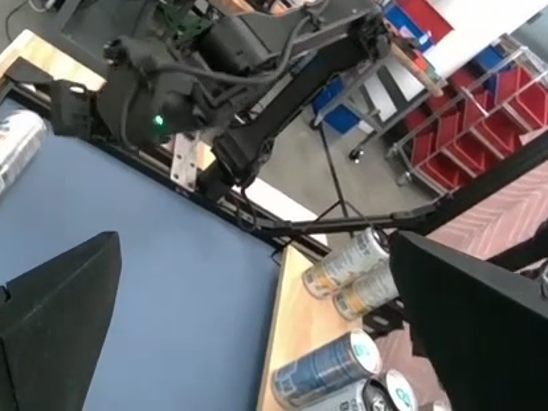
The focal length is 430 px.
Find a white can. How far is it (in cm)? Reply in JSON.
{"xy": [367, 293], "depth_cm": 67.5}
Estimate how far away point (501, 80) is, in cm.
329.0
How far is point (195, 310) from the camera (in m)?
0.648
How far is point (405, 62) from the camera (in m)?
3.024
